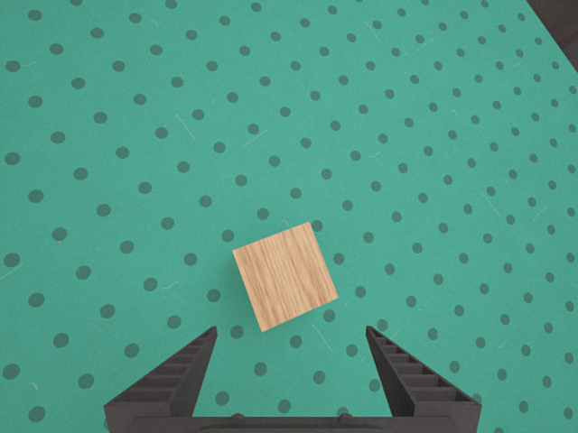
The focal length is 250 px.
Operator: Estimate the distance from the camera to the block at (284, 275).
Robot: 16.0 cm.
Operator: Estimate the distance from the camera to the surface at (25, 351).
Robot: 17.8 cm.
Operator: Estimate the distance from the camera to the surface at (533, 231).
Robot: 25.7 cm.
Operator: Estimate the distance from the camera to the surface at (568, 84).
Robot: 29.2 cm.
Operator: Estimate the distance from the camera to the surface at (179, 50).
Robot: 22.5 cm.
